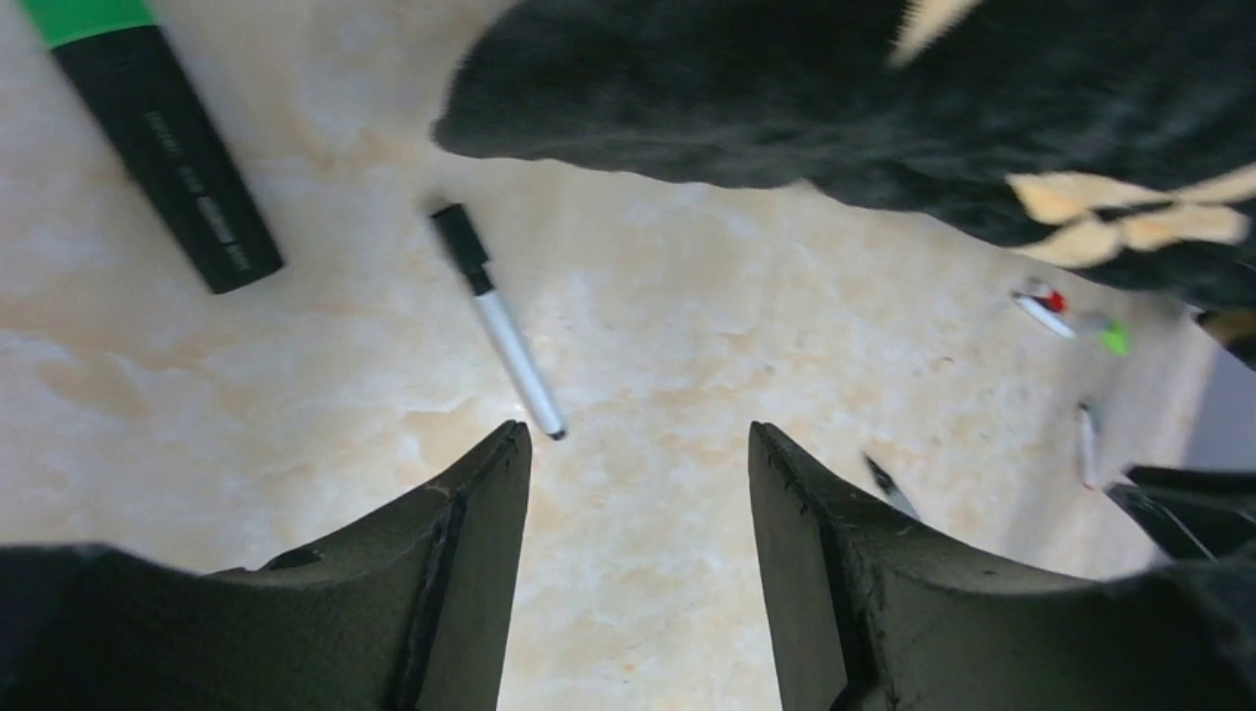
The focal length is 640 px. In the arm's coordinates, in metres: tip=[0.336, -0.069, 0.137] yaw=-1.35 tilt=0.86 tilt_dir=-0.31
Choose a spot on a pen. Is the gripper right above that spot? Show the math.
Pen: at (451, 221)
Spot straight below the gripper: (482, 361)
Offset right in the image ≈ -0.014 m
Offset up in the image ≈ 0.053 m
Image right, in the arm's axes = (cos(yaw), sin(yaw)) = (cos(-1.35), sin(-1.35)) = (0.219, -0.976)
Image up, in the arm's axes = (-sin(yaw), cos(yaw)) = (0.976, 0.219)
Move = offset right · image right + offset up · image up = -0.014 · (0.219, -0.976) + 0.053 · (0.976, 0.219) = (0.049, 0.025) m
Target = tip + move = (0.336, -0.069) + (0.049, 0.025) = (0.385, -0.044) m
Distance to move = √(0.049² + 0.025²) = 0.055 m
Lined up (within 0.02 m)? 0.055 ≥ 0.02, so no
